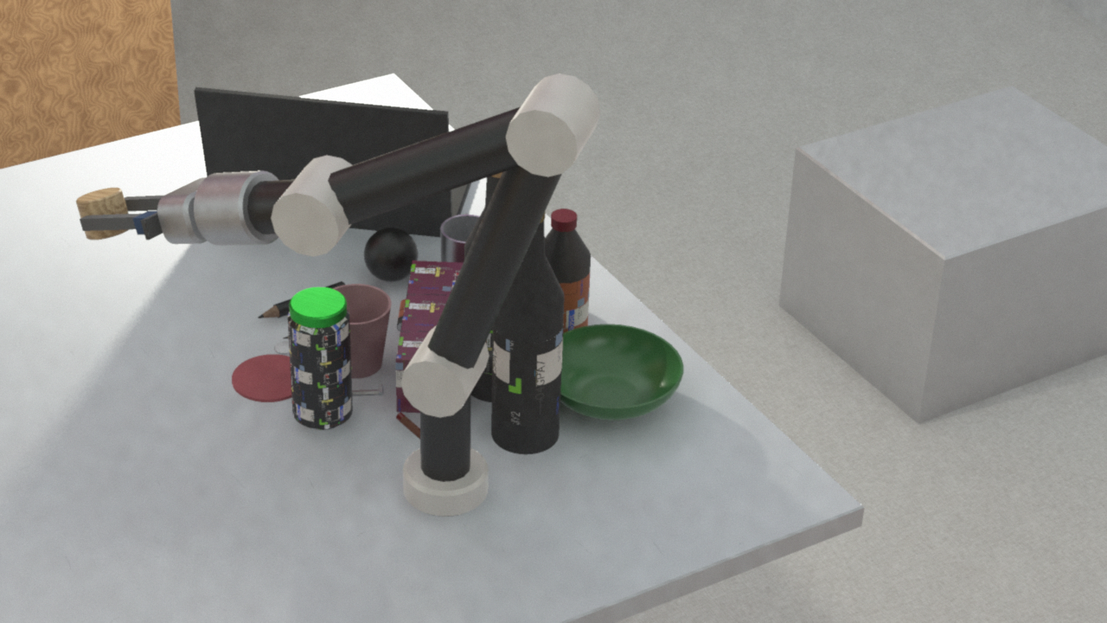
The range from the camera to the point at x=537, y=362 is 2.21 metres.
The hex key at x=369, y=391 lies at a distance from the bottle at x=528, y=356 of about 0.24 metres.
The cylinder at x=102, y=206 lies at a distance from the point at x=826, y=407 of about 2.00 metres.
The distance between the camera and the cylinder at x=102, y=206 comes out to 2.13 metres.
